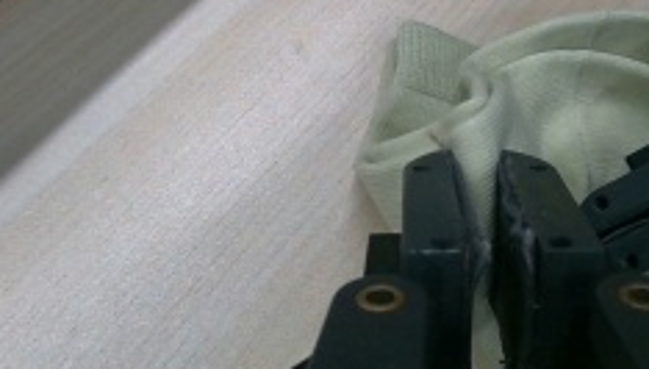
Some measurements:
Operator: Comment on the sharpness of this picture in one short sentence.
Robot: The picture is rather soft and slightly blurry, with little fine detail.
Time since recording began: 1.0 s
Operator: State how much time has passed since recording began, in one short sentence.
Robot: 1.0 s has passed since recording began.
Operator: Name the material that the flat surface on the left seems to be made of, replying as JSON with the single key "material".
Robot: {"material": "wood or wood-effect laminate"}
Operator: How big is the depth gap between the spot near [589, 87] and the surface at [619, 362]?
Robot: Around 2.5 in
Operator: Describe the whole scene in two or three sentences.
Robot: A dark gripper is pinching a fold of pale green fabric on the right side of the view. The fabric rests on a light surface with a wood-like grain. A darker grey-brown area fills the upper left corner.
